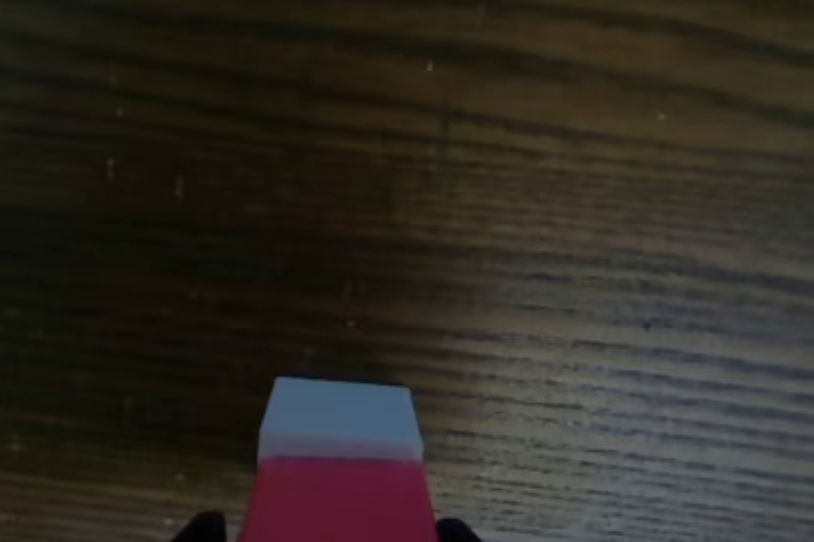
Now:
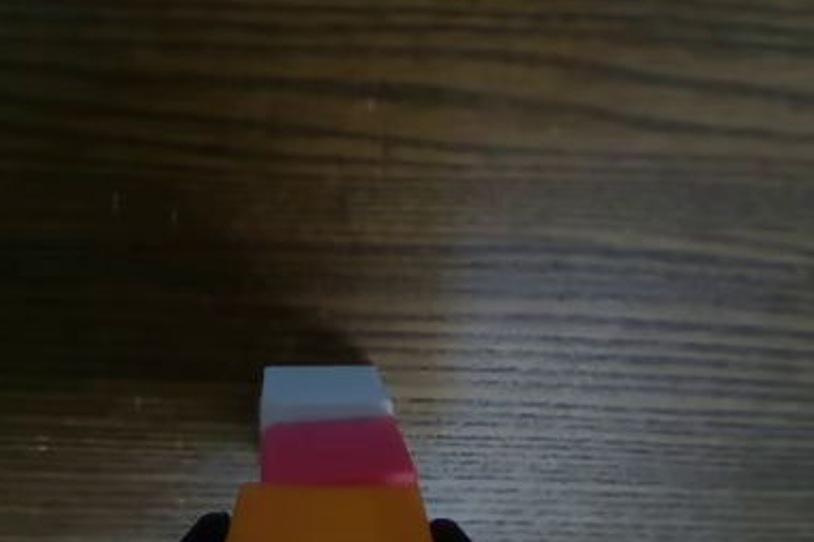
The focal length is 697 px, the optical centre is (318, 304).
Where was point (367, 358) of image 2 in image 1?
[398, 378]
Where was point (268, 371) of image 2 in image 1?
[279, 382]
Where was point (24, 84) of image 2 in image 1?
[13, 18]
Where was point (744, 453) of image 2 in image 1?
out of view
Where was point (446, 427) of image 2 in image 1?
[488, 468]
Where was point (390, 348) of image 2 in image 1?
[428, 368]
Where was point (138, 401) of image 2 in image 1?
[125, 404]
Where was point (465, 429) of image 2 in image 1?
[512, 473]
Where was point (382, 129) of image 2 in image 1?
[441, 101]
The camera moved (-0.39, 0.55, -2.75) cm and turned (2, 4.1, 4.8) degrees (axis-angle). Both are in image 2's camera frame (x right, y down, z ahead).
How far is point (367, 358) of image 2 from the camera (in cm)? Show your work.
Same point in image 1: (398, 378)
Lens distortion: small
With the camera's turn undone = (398, 378) rotated by (-2, -4.1, -4.8) degrees = (355, 397)
Parallax in y = 397 − 358 = 39 px
Pixels from centre = 397 − 304 = 93 px
Depth = (focal length × move down − pixels from centre × move ahead) / parallax = (697 × 0.55 − 93 × (-2.75)) / 39 = (383.35 − (-255.75)) / 39 = 639.1 / 39 = 16.4 cm
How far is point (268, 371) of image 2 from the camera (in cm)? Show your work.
Same point in image 1: (279, 382)
Lens distortion: small
With the camera's turn undone = (279, 382) rotated by (-2, -4.1, -4.8) degrees = (236, 412)
Parallax in y = 412 − 371 = 41 px
Pixels from centre = 412 − 304 = 108 px
Depth = (focal length × move down − pixels from centre × move ahead) / parallax = (697 × 0.55 − 108 × (-2.75)) / 41 = (383.35 − (-297)) / 41 = 680.35 / 41 = 16.6 cm
